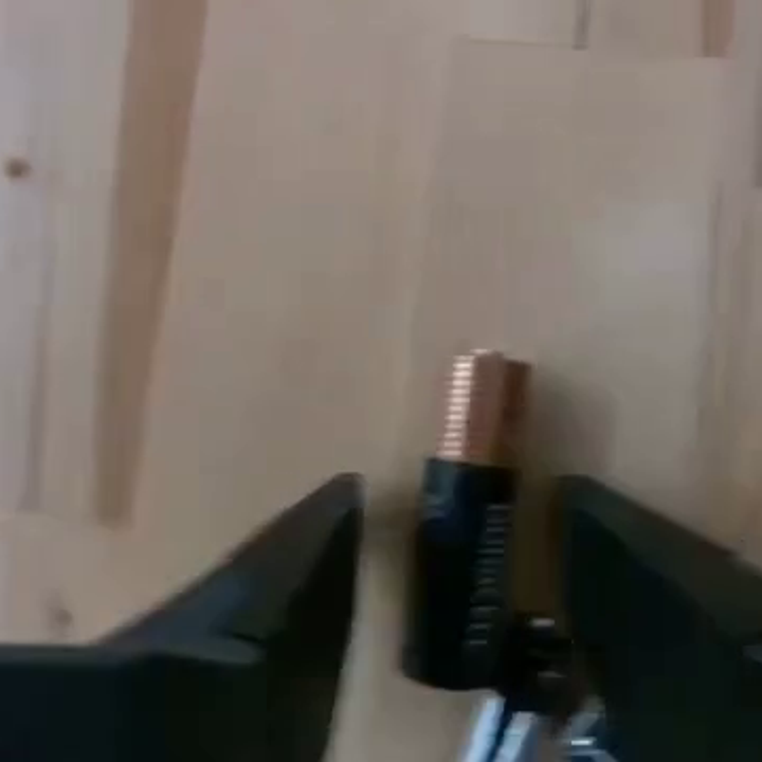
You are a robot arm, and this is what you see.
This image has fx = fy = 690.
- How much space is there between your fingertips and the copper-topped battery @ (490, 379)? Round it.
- I'd put it at 1 in.
